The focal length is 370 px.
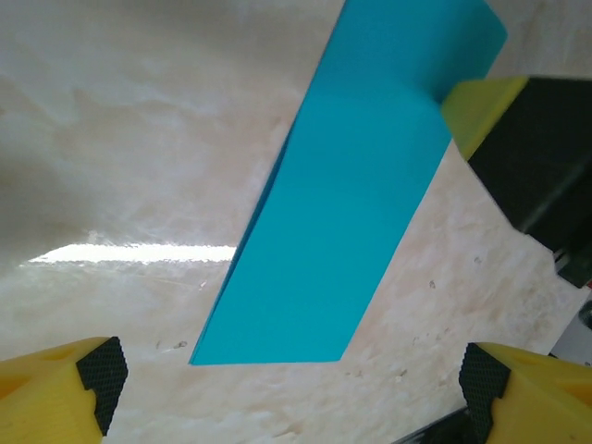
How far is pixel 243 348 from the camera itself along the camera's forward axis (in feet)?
0.58

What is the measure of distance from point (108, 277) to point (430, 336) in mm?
259

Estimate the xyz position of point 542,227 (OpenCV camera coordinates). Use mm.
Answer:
(94, 1, 135)

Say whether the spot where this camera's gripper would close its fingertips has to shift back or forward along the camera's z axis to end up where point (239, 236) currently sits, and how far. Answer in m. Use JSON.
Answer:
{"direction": "forward", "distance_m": 0.052}

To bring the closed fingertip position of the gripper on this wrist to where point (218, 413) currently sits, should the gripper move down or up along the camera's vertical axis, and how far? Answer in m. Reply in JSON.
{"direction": "down", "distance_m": 0.066}

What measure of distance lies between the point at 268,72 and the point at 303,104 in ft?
0.06

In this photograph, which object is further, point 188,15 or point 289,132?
point 289,132

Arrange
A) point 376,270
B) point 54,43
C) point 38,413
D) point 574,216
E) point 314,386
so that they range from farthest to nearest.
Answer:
point 314,386
point 376,270
point 574,216
point 54,43
point 38,413

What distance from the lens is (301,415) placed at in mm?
240

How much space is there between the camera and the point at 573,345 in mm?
634

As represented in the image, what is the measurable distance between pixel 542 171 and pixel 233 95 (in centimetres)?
11.1

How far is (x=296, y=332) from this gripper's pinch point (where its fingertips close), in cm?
10.5

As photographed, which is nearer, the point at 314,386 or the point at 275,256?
the point at 275,256

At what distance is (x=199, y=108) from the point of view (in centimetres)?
11.5

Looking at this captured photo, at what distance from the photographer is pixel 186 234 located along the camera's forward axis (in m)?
0.13

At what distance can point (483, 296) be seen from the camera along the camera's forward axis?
1.054ft

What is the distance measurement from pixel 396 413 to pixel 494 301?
140 mm

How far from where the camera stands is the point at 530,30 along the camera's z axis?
188 millimetres

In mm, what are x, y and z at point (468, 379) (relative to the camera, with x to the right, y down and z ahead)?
(45, 39, 91)

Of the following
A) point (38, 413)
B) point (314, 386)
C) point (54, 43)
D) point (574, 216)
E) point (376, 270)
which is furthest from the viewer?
point (314, 386)

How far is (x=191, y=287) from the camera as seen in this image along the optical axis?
0.475 ft

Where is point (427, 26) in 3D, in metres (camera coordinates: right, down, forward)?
(0.057, -0.082, 0.149)

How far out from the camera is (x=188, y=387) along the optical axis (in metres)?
0.17

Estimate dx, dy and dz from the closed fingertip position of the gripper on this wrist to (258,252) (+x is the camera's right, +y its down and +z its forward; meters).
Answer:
(-0.014, -0.023, 0.062)

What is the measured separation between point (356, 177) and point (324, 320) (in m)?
0.09

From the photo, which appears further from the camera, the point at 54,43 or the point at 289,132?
the point at 289,132

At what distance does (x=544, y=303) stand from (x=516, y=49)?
379 millimetres
